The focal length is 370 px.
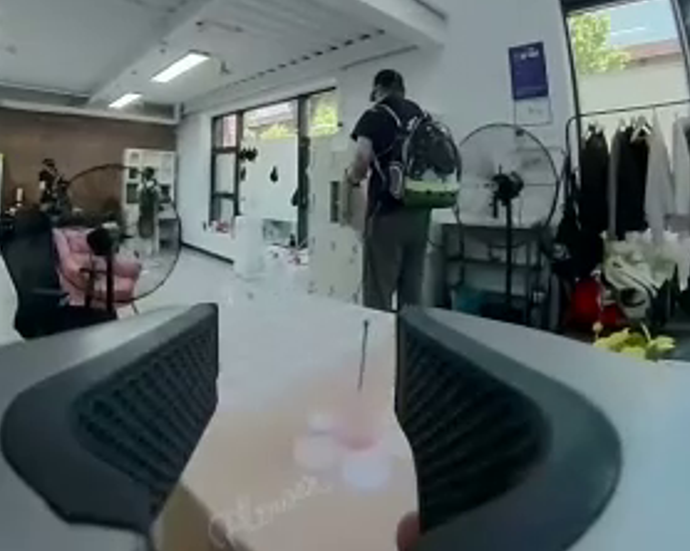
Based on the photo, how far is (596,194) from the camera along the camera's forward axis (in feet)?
7.389

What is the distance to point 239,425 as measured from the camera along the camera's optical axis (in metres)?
0.546

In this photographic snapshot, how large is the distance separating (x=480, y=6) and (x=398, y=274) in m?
2.419

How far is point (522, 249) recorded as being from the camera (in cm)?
276.6

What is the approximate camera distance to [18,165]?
4462mm

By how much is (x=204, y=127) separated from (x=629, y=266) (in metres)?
5.709

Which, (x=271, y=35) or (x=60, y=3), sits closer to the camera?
(x=60, y=3)

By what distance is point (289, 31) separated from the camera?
3.027 m

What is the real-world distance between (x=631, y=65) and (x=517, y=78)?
917 mm

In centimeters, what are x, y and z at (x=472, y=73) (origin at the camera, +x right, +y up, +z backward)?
(113.7, 162.7, -275.7)

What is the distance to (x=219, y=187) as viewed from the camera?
5726 mm

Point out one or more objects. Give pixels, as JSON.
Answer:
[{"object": "stick", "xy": [363, 363]}]

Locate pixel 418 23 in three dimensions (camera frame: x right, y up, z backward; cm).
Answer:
(65.0, 197.0, -250.7)

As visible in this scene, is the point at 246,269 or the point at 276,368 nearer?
the point at 276,368

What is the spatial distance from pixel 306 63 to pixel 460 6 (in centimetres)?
203.1

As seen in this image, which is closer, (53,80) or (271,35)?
(271,35)

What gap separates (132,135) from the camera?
5.455 meters

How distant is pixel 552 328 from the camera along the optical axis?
100.14 inches
